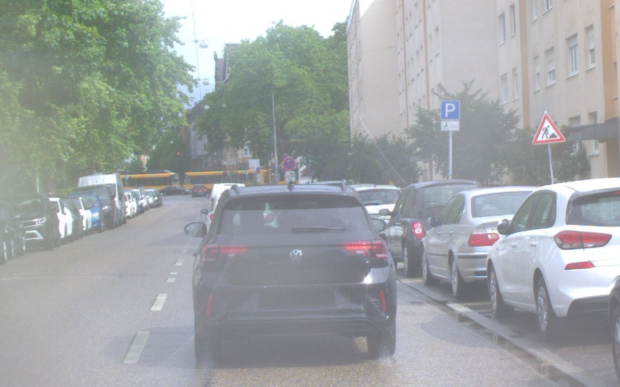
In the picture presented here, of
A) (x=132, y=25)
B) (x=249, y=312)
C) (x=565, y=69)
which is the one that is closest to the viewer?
(x=249, y=312)

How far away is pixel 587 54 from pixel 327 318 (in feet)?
143

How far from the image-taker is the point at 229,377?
12875mm

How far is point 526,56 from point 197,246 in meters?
57.5

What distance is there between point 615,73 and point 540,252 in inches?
1364

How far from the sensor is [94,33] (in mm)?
43180

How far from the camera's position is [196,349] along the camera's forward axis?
1284 centimetres

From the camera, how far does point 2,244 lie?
31.9 meters

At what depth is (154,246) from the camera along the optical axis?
12880mm

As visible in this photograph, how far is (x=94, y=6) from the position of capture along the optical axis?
4362 cm

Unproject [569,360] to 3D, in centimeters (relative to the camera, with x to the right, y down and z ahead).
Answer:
(230, 147, 1398)

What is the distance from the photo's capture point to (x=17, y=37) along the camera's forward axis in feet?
144

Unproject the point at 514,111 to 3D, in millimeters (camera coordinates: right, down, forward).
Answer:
(7803, -3122, 60236)

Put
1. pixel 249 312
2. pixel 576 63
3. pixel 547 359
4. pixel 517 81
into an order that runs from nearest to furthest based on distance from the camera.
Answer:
pixel 249 312 → pixel 547 359 → pixel 576 63 → pixel 517 81

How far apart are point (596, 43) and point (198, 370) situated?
40686 mm

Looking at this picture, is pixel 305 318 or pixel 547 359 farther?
pixel 547 359

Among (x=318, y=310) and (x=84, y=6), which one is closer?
(x=318, y=310)

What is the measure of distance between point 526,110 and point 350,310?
49.3 metres

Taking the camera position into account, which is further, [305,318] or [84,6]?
[84,6]

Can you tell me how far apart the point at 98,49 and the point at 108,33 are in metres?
1.68

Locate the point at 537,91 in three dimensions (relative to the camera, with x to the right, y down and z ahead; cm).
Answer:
(964, -429, 6686)

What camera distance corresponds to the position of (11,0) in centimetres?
4488

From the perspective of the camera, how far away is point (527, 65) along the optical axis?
6896 cm
